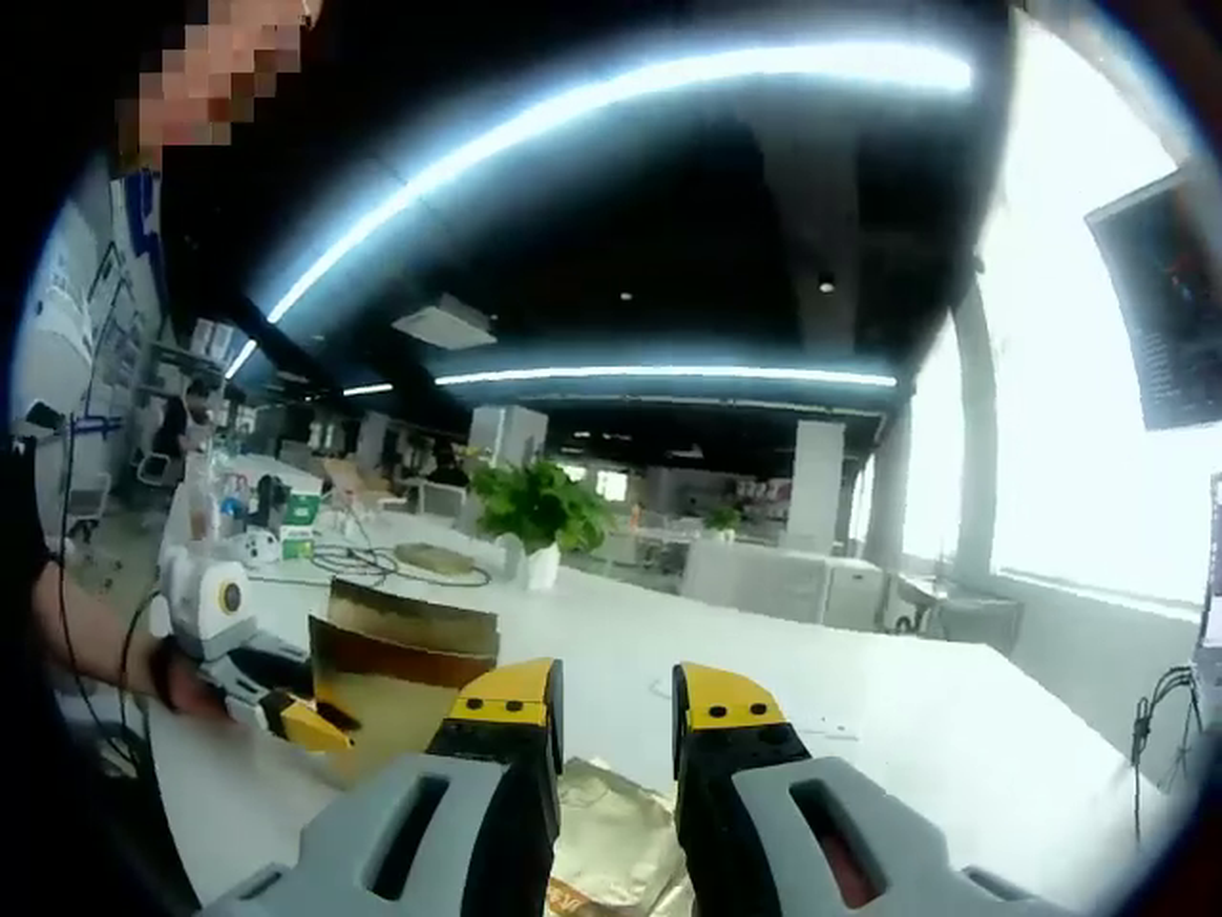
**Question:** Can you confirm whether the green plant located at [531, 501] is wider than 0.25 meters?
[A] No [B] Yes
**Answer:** [A]

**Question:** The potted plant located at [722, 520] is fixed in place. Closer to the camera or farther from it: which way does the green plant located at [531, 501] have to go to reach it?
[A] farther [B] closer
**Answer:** [A]

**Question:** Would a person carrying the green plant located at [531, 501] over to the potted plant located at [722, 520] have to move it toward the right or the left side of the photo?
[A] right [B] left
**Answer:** [A]

